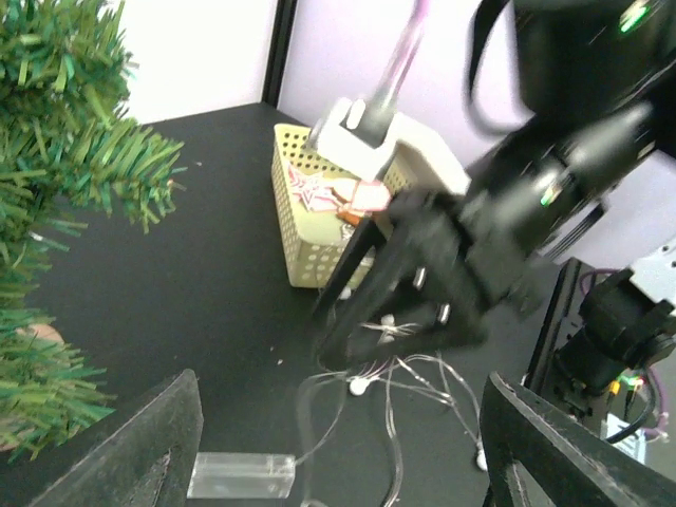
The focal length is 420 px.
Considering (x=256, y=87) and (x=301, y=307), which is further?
(x=256, y=87)

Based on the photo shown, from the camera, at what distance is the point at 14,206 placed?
0.166 m

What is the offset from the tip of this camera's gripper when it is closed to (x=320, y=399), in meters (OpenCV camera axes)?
(-0.018, 0.103, 0.297)

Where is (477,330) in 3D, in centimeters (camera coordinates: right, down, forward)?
(6.4, 3.4, 19.1)

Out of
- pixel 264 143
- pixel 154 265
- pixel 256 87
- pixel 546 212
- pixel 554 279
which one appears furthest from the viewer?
pixel 256 87

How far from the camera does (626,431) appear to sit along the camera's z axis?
0.457 m

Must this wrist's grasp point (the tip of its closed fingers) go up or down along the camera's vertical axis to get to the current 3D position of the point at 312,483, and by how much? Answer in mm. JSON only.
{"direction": "down", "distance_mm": 150}

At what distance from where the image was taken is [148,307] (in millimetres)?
417

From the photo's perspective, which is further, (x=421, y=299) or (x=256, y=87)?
(x=256, y=87)

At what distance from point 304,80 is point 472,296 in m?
0.846

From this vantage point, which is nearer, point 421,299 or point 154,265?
point 421,299

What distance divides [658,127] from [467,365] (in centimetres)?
33.6

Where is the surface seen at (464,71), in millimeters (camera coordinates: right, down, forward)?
(223, -331, 733)

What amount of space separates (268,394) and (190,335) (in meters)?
0.099

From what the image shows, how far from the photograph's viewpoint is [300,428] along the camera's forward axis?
36.5 centimetres

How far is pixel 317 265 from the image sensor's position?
0.467 meters

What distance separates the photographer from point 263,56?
2.953ft

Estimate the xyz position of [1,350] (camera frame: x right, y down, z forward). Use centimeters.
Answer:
(-14.9, 4.1, 18.1)

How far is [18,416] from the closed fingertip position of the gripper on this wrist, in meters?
0.123

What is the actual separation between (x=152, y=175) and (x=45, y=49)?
0.054 meters

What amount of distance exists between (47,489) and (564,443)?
71 millimetres

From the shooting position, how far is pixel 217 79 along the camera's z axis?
82.9 cm

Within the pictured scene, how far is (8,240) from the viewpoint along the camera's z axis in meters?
0.211

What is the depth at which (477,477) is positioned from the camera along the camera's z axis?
376mm

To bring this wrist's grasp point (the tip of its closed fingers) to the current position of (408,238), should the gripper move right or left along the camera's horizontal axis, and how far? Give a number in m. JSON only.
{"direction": "right", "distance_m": 0.030}

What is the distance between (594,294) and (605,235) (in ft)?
1.106

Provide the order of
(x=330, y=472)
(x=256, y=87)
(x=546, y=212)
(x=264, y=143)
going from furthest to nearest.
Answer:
(x=256, y=87)
(x=264, y=143)
(x=330, y=472)
(x=546, y=212)
